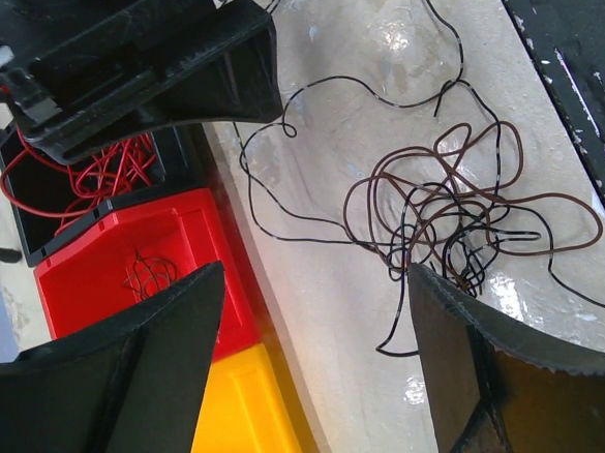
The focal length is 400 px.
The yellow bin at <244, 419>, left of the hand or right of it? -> Left.
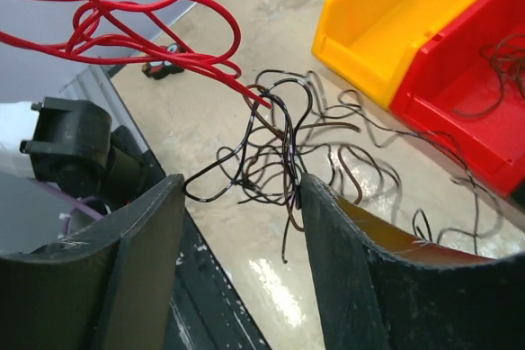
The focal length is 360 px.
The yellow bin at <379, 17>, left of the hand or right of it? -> Right.
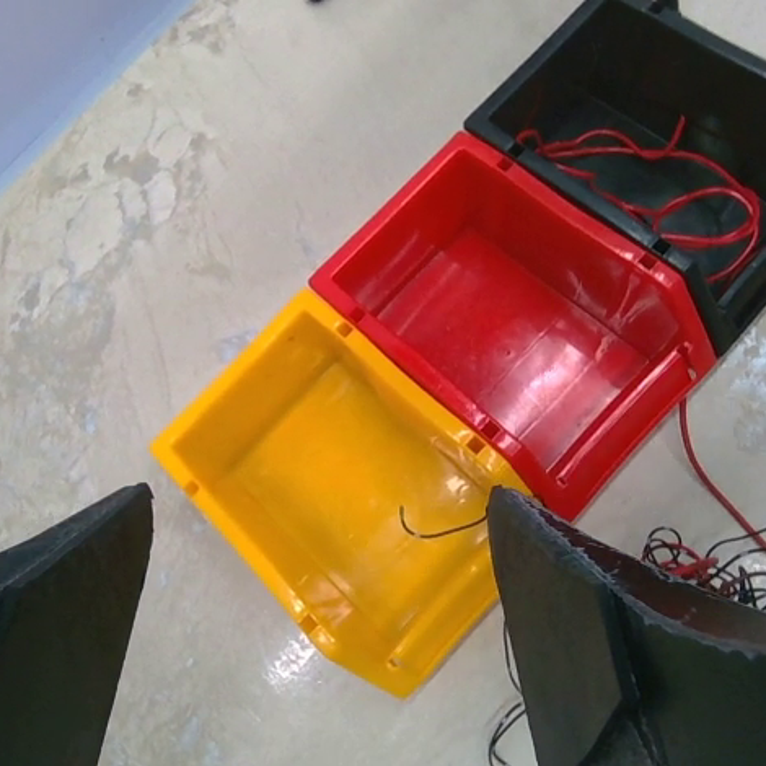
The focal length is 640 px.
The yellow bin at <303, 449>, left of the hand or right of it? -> Left.
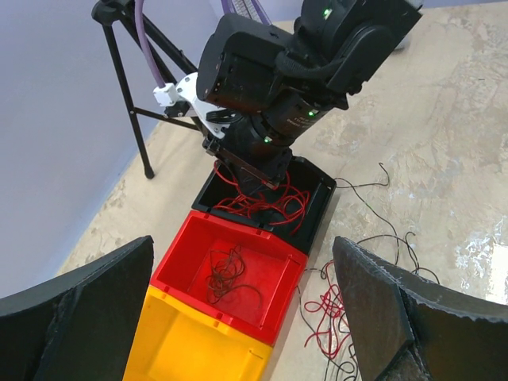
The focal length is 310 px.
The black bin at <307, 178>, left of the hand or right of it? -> Right.
